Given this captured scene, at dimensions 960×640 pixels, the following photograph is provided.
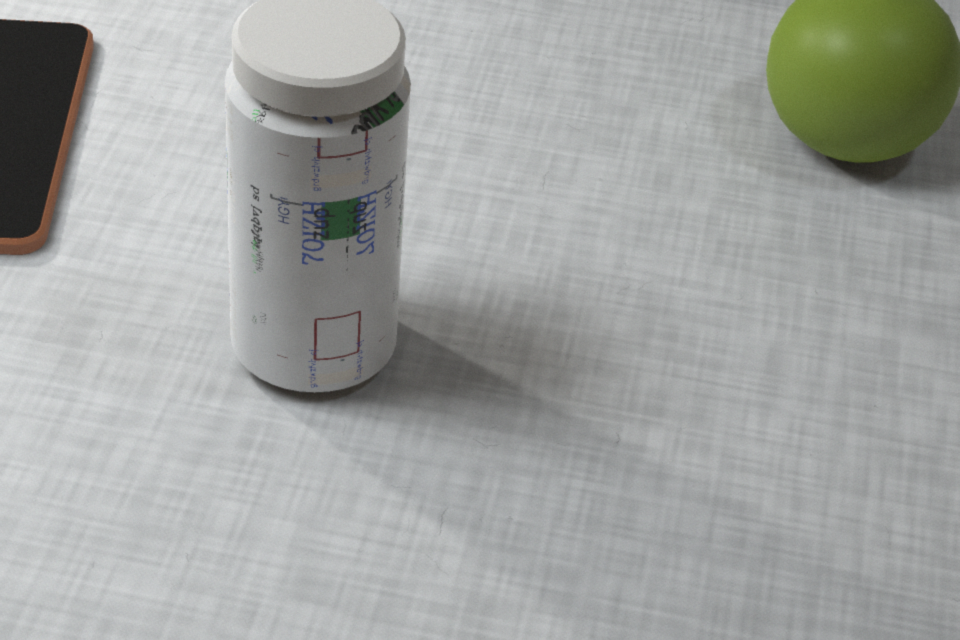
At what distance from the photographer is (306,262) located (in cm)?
67.0

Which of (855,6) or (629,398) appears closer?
(629,398)

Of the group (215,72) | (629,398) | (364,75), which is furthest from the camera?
(215,72)

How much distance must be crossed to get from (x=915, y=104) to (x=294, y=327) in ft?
0.924

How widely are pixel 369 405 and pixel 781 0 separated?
0.341m

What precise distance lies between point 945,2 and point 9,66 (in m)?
0.441

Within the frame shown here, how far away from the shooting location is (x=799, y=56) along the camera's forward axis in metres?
0.807

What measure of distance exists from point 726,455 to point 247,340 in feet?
0.584

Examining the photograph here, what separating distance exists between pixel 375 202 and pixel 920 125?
265 millimetres

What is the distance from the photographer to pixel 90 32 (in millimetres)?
865

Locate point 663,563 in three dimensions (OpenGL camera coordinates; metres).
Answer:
(0.063, -0.083, -0.671)

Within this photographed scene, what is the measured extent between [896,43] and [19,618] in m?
0.412

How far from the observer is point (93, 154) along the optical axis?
814mm

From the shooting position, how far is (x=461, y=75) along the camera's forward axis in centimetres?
87.4

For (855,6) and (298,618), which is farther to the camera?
(855,6)

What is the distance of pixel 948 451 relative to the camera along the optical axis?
0.720 metres

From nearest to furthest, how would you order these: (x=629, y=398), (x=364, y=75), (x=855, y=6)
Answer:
(x=364, y=75)
(x=629, y=398)
(x=855, y=6)

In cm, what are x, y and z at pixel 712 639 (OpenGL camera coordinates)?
(7.7, -10.5, -64.8)

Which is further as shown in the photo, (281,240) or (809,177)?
(809,177)

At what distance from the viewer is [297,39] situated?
639 millimetres

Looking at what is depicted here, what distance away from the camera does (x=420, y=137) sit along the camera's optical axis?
0.838 m

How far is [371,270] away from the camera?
2.239 feet

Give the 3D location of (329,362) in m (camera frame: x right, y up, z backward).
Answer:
(-0.054, -0.015, -0.702)
